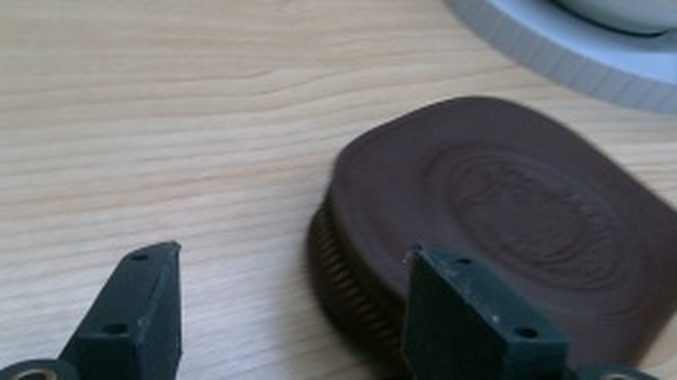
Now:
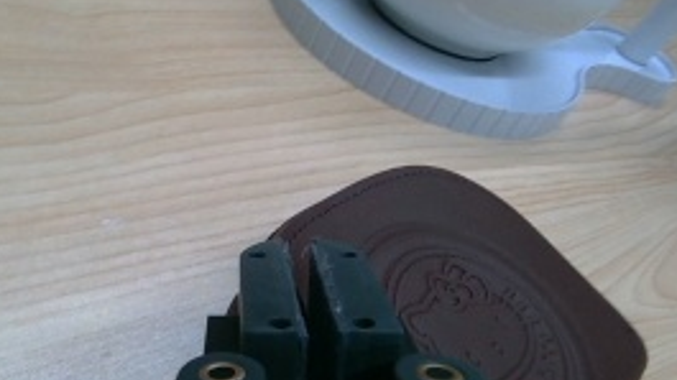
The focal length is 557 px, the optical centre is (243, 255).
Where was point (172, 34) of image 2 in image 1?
[349, 17]
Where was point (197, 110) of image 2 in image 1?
[379, 85]
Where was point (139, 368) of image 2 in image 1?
hidden
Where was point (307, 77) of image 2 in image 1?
[473, 55]
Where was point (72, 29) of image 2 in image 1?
[266, 14]
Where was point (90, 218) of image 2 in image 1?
[302, 172]
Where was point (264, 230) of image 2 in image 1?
hidden
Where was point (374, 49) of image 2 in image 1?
[541, 27]
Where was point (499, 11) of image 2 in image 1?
out of view
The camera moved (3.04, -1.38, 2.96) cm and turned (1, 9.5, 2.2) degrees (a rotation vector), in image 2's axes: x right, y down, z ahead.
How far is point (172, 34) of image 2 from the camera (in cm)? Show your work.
Same point in image 1: (349, 17)
Lens distortion: small
Without the rotation = (349, 17) rotated by (-1, -9.5, -2.2) degrees = (246, 30)
Disparity in x = 246 - 172 = 74 px
Pixels from centre = 246 - 243 = 3 px
Depth = (focal length · move right - pixels from centre · move ahead) / disparity = (557 · 3.04 - 3 · 2.96) / 74 = (1693.28 - 8.88) / 74 = 1684.4 / 74 = 22.8 cm
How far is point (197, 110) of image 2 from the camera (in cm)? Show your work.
Same point in image 1: (379, 85)
Lens distortion: small
Without the rotation = (379, 85) rotated by (-1, -9.5, -2.2) degrees = (278, 96)
Disparity in x = 278 - 197 = 81 px
Pixels from centre = 278 - 243 = 35 px
Depth = (focal length · move right - pixels from centre · move ahead) / disparity = (557 · 3.04 - 35 · 2.96) / 81 = (1693.28 - 103.6) / 81 = 1589.68 / 81 = 19.6 cm
